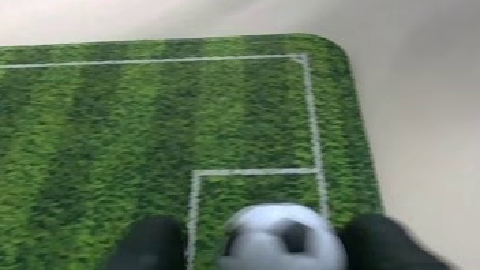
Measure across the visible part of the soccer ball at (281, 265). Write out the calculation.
True size ≈ 2.4 cm
Edges: (218, 265), (345, 265)
Apparent size = 345 - 218 = 127 px
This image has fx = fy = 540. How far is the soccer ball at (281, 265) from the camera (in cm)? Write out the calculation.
Depth = focal length * true size / apparent size = 540 * 2.4 / 127 = 10.2 cm
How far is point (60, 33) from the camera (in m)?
0.19
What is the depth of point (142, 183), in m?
0.14
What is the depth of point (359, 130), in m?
0.15
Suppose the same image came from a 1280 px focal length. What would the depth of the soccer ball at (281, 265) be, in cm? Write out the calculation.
Depth = focal length * true size / apparent size = 1280 * 2.4 / 127 = 24.2 cm
